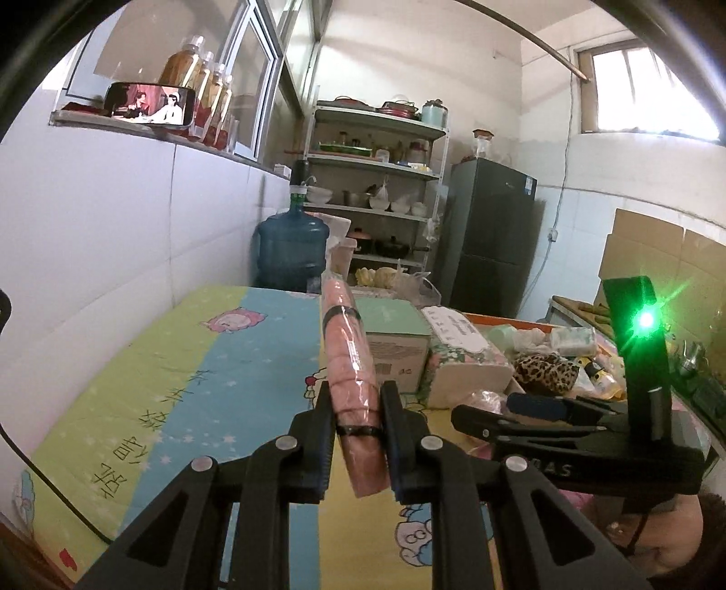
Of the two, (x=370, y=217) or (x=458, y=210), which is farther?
(x=370, y=217)

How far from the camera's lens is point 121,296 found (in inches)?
9.84

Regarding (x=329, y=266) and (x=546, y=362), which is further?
(x=329, y=266)

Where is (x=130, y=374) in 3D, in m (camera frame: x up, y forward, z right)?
(-0.061, 0.212, -0.241)

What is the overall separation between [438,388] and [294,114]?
227.0cm

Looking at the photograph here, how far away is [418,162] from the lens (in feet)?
6.506

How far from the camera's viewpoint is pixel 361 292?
3.478 ft

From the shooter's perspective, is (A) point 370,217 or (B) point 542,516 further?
(A) point 370,217

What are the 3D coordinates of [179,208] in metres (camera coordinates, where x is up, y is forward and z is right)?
(0.183, 0.371, -0.305)

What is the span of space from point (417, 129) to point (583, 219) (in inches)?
54.98

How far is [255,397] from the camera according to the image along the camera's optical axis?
231 millimetres

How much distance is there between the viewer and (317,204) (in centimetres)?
184.5

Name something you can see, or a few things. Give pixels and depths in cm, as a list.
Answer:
- cartoon-print mat [191,376]: 23.7 cm

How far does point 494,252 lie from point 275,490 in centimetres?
216.7

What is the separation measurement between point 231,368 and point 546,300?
2.226m

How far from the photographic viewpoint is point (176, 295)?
40.5 centimetres

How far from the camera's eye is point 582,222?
55.68 inches

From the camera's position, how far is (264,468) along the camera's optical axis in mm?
65
